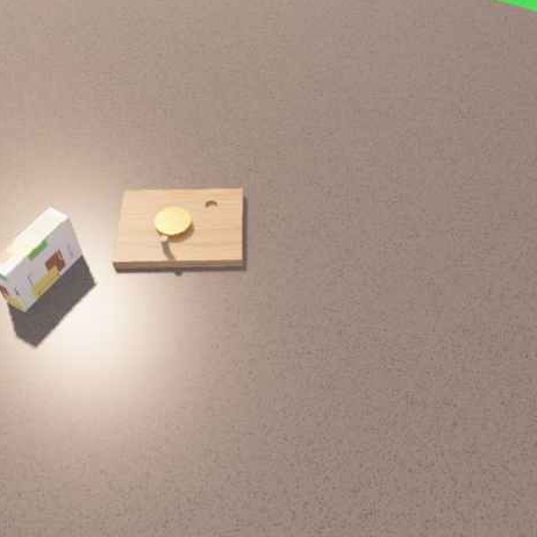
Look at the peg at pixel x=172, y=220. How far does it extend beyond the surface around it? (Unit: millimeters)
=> 6
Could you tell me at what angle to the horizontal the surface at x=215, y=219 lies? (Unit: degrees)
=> 0
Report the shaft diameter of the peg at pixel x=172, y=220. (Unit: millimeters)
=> 29
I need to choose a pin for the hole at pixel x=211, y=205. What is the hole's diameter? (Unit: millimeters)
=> 10
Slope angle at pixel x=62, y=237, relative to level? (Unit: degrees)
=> 90
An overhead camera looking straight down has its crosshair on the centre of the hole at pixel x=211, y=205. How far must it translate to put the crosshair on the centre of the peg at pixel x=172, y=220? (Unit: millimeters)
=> 37
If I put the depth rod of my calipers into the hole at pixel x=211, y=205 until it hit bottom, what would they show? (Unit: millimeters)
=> 3
